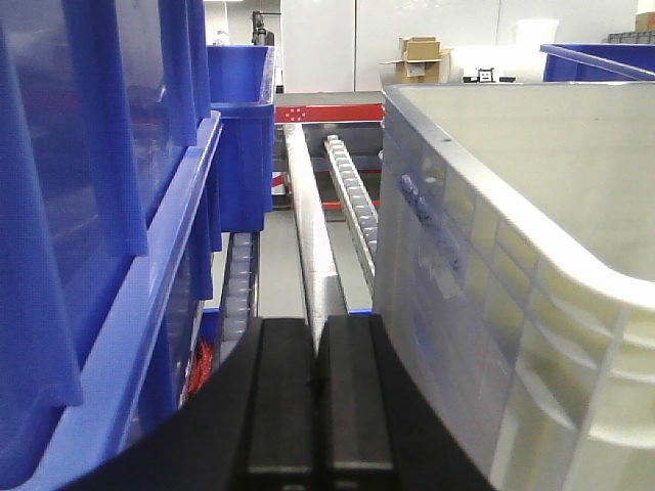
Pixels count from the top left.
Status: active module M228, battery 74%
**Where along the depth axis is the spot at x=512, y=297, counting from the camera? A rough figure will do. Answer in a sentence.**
Its depth is about 18 centimetres.

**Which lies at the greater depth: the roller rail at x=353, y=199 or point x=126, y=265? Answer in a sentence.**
I think the roller rail at x=353, y=199.

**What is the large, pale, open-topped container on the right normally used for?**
Holding or storing items

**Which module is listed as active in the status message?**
M228

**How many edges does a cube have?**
12 edges

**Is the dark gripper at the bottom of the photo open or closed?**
It looks closed

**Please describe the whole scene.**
The view looks along metal rails and roller tracks, with blue plastic bins on the left and a large pale bin on the right. Brown cardboard boxes and more blue bins can be seen in the background. A dark gripper reaches in from the bottom edge.

